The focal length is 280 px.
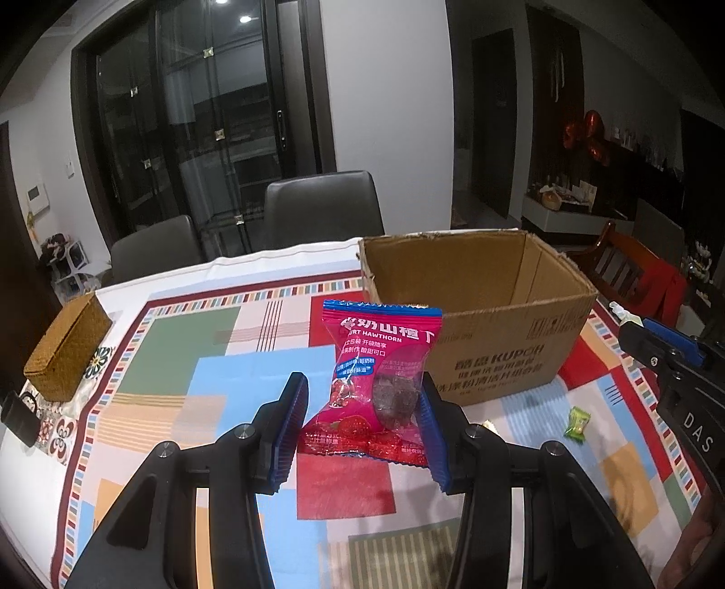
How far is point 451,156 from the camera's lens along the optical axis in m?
1.22

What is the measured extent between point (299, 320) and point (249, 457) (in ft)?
1.27

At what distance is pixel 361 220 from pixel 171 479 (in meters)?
0.90

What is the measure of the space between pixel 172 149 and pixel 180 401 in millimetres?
1499

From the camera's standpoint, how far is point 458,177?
314.4cm

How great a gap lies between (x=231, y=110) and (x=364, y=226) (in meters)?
1.01

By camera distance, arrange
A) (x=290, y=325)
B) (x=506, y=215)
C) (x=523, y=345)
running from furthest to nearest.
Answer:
1. (x=506, y=215)
2. (x=290, y=325)
3. (x=523, y=345)

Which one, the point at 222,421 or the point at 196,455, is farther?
the point at 222,421

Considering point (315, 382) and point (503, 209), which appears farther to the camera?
point (503, 209)

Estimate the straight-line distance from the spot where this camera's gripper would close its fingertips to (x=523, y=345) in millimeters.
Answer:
187

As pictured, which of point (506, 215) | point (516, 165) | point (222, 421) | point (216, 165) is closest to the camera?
point (222, 421)

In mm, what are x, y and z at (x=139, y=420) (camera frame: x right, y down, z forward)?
(-328, 167, 295)

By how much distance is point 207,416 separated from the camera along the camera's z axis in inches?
12.17

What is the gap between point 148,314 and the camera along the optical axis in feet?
1.66

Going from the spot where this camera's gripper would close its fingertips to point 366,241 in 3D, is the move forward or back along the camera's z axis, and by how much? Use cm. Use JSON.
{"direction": "forward", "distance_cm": 18.3}

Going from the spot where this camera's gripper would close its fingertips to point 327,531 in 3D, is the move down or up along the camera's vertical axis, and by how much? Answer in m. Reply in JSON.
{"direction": "down", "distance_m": 0.178}

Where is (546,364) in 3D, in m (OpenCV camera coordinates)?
(0.215, 0.064, 0.263)

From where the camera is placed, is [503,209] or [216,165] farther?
[503,209]

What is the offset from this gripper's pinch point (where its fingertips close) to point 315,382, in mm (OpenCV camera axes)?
(-57, 61, 219)

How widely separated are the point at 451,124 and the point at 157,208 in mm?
1784

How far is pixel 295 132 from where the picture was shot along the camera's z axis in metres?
1.17

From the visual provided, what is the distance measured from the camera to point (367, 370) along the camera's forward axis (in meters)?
0.10

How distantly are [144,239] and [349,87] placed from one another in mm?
1054

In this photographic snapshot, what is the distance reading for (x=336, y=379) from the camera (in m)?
0.10

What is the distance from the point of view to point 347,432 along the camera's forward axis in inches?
3.74

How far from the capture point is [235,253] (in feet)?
5.26

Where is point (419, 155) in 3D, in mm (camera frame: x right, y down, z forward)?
(298, -758, 1210)
